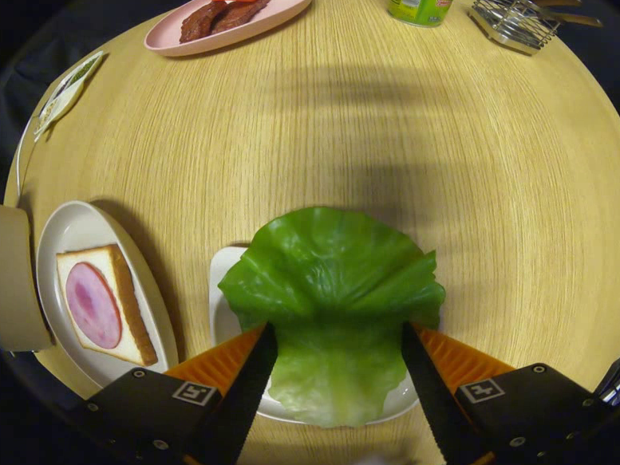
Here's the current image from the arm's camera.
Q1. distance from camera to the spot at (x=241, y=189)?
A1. Roughly 0.167 metres

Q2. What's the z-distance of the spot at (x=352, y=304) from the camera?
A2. Roughly 0.135 metres

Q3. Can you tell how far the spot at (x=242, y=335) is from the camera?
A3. Roughly 0.132 metres

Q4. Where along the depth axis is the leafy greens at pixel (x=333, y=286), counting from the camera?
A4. Roughly 0.137 metres

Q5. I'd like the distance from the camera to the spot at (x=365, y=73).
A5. Roughly 0.165 metres

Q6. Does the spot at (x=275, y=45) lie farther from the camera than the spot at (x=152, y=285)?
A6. Yes

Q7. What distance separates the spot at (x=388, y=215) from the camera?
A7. Roughly 0.153 metres

